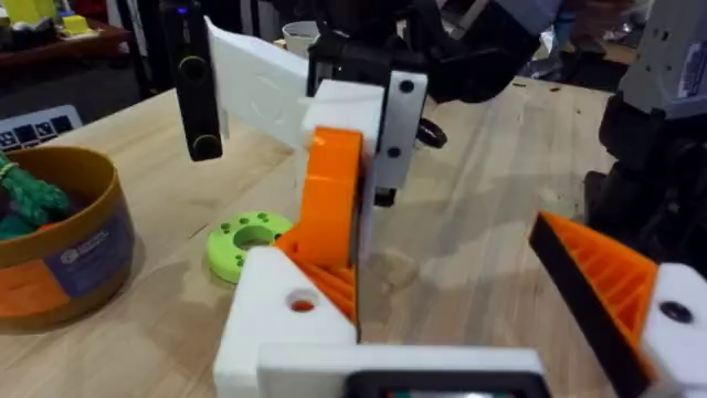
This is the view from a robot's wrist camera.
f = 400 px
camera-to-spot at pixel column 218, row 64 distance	281 mm.
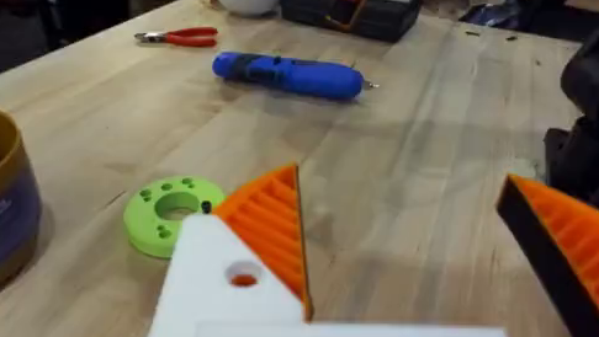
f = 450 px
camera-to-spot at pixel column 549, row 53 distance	796 mm.
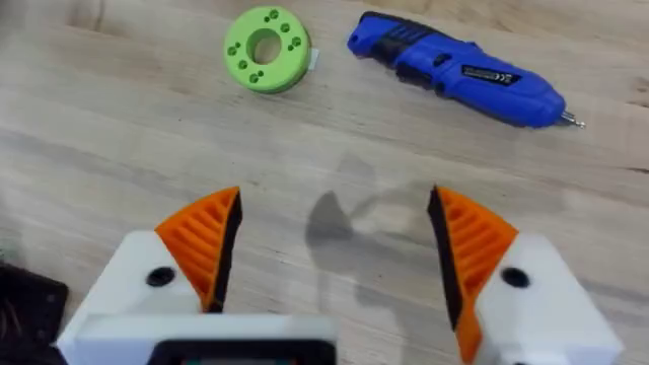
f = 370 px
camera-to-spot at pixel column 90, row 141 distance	427 mm.
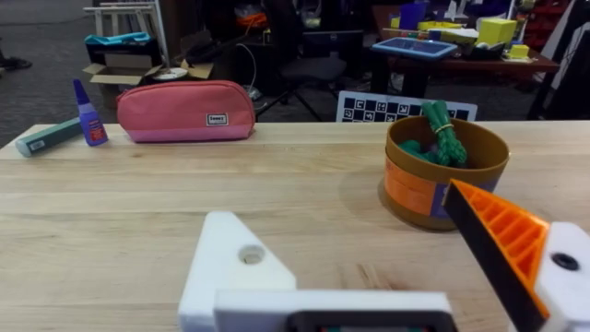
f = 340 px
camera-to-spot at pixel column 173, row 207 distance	469 mm.
